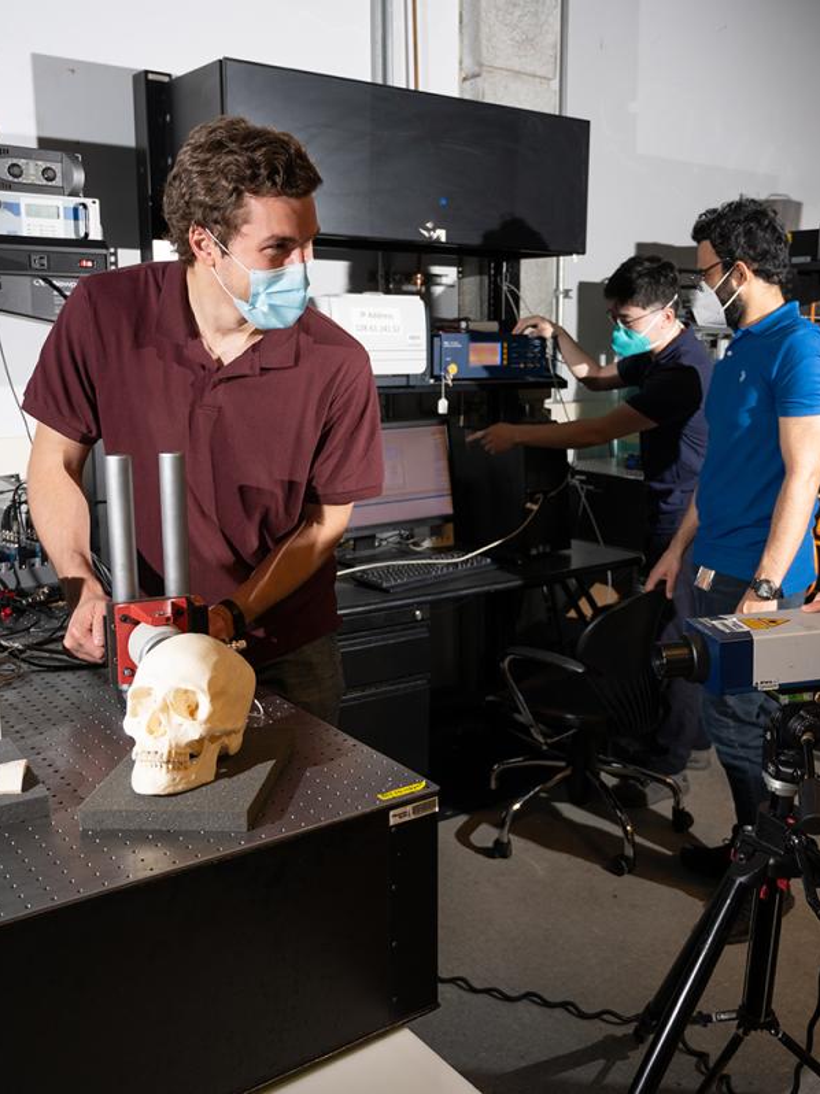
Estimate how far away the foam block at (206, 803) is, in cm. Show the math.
Endpoints: (84, 799), (271, 798)
Physical span: about 18.0 cm
Span in pixels = sqrt((271 - 84)^2 + (799 - 798)^2) = 187 px
Focal length: about 1030 px
Distance = focal length * physical span / span in pixels = 1030 * 18.0 / 187 = 99.1 cm
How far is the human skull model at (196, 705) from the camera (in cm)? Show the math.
Endpoints: (184, 633), (184, 792)
Physical span: about 16.0 cm
Span in pixels = 792 - 633 = 159 px
Distance = focal length * physical span / span in pixels = 1030 * 16.0 / 159 = 103.6 cm
